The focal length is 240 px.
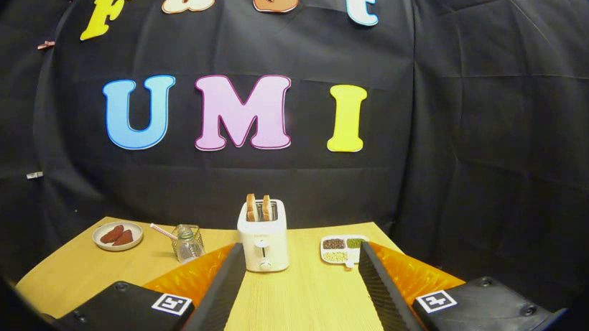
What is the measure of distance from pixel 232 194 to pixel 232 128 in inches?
11.26

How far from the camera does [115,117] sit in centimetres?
75.5

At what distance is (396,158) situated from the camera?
3.170 ft

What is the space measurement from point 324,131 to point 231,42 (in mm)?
553

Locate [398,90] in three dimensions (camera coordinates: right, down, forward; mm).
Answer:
(455, -371, 913)

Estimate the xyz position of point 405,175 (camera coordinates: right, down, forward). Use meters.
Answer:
(0.506, 0.059, 0.994)

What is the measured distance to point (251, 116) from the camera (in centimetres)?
84.1

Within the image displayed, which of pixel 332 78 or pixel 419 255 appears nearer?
pixel 332 78

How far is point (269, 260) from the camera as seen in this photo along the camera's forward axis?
559 millimetres

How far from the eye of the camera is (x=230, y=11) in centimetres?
74.1

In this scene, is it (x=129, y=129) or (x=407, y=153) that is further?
(x=407, y=153)

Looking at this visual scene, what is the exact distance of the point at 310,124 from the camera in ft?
2.89

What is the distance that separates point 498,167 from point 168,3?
5.163 feet

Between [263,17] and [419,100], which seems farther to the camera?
[419,100]

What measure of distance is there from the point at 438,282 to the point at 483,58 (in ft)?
3.32

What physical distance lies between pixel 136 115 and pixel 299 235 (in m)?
0.83

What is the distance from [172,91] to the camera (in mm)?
779

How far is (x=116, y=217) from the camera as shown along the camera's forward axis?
32.99 inches

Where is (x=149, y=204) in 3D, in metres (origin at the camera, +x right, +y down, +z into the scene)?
(-0.607, 0.196, 0.846)

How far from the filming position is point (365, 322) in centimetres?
38.4

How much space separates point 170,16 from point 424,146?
1308 millimetres
